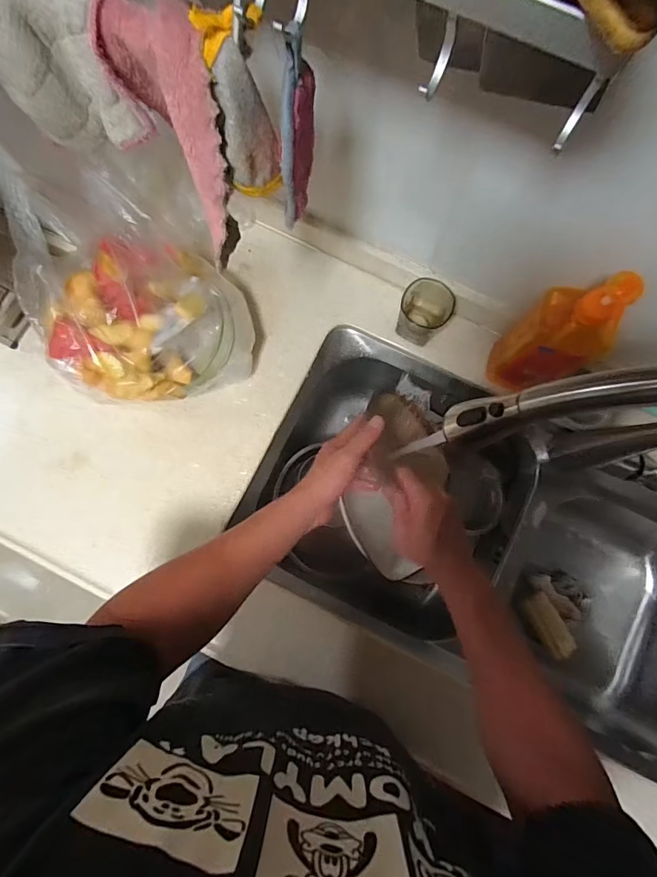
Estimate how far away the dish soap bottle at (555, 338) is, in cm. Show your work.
Endpoints: (490, 384), (641, 277)
True size ≈ 22.8 cm
Apparent size = √((641 − 490)² + (384 − 277)²) = 185 px
Focal length ≈ 430 px
Depth = focal length × true size / apparent size = 430 × 22.8 / 185 = 53.0 cm
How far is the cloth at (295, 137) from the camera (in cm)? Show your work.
Endpoints: (298, 23), (292, 226)
True size ≈ 15.1 cm
Apparent size = √((298 − 292)² + (226 − 23)²) = 203 px
Depth = focal length × true size / apparent size = 430 × 15.1 / 203 = 32.0 cm
